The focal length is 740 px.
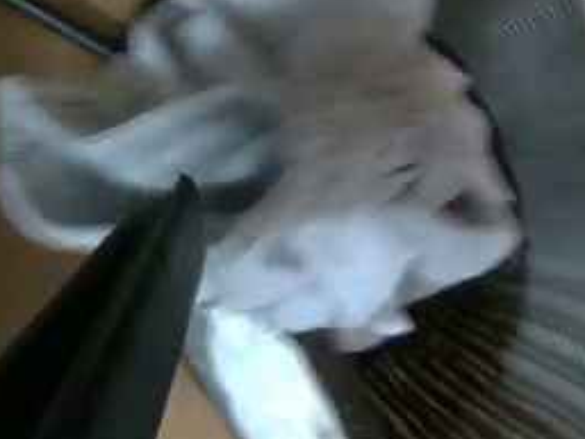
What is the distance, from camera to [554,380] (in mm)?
590

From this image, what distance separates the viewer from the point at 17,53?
2.111ft

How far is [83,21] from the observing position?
0.651 meters

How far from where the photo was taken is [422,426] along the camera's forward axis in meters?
0.666

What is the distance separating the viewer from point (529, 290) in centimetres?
62.6

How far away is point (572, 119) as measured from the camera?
53.2cm

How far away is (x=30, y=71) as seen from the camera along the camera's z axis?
65.2 centimetres

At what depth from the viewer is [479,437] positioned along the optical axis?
2.042 feet

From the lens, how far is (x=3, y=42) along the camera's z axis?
63.8 centimetres
